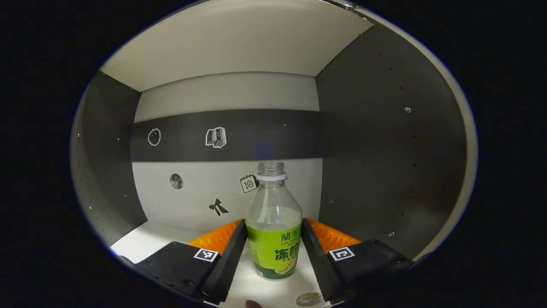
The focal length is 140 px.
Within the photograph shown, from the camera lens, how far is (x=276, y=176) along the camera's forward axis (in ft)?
0.409

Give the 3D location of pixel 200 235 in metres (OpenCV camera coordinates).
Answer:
(-0.179, 0.221, 0.248)

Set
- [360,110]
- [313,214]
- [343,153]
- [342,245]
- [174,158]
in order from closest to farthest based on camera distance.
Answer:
[342,245] → [360,110] → [343,153] → [174,158] → [313,214]

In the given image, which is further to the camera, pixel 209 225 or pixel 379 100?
pixel 209 225

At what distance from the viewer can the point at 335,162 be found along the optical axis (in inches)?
9.00

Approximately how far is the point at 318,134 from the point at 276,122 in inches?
3.76

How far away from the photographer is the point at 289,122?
0.891 feet

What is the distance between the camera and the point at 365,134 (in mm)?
152

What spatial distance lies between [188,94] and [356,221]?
1.402 ft

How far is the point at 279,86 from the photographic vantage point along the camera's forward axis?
0.890ft

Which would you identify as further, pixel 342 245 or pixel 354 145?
pixel 354 145

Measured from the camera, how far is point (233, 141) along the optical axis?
257mm

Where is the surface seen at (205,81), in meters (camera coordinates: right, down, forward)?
(-0.156, -0.194, 0.245)

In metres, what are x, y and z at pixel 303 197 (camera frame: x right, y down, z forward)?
(0.066, 0.101, 0.276)

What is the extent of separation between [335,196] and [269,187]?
6.34 inches

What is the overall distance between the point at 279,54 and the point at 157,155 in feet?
1.181

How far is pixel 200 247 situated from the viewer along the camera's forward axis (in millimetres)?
73

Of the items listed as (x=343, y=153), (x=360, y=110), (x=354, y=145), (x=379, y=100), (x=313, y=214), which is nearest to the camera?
(x=379, y=100)

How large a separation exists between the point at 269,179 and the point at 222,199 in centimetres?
18.7

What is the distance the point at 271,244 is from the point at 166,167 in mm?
280

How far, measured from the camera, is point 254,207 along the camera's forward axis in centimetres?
12.3

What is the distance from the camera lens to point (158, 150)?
0.231 metres
